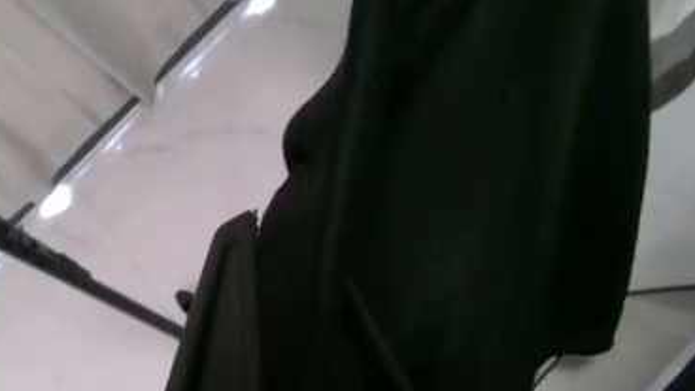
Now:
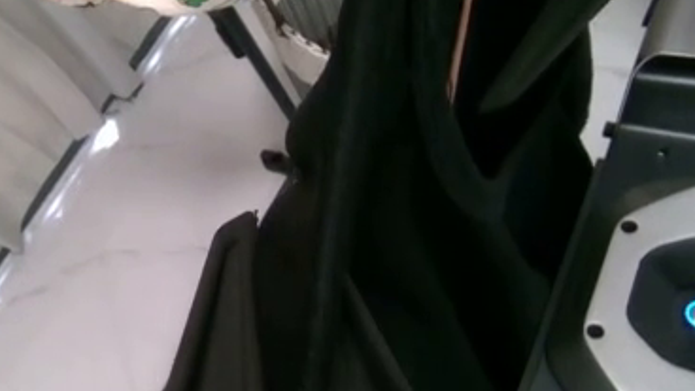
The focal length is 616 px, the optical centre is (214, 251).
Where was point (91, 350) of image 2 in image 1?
[198, 220]
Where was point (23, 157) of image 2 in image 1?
[173, 6]
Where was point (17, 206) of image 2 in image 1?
[157, 57]
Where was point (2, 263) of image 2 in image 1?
[130, 111]
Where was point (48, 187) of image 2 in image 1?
[190, 44]
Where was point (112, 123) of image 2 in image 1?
out of view
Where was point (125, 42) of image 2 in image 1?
out of view
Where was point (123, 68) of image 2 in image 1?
out of view
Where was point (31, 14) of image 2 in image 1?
out of view
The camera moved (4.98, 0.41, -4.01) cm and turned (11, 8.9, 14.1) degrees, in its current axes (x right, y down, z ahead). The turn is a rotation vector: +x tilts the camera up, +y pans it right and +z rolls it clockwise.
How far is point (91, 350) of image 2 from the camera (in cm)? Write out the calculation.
Same point in image 1: (198, 220)
Lens distortion: small
Without the rotation = (198, 220) rotated by (-11, -8.9, -14.1) degrees = (109, 355)
Disparity in x = 109 − 91 = 18 px
Pixels from centre = 109 − 214 = -105 px
Depth = (focal length × move right − pixels from centre × move ahead) ÷ disparity = (616 × 4.98 − (-105) × (-4.01)) ÷ 18 = (3067.68 − 421.05) ÷ 18 = 2646.63 ÷ 18 = 147.0 cm
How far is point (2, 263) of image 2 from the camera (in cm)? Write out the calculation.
Same point in image 1: (130, 111)
Lens distortion: small
Without the rotation = (130, 111) rotated by (-11, -8.9, -14.1) degrees = (15, 265)
Disparity in x = 15 − 2 = 13 px
Pixels from centre = 15 − 214 = -199 px
Depth = (focal length × move right − pixels from centre × move ahead) ÷ disparity = (616 × 4.98 − (-199) × (-4.01)) ÷ 13 = (3067.68 − 797.99) ÷ 13 = 2269.69 ÷ 13 = 174.6 cm
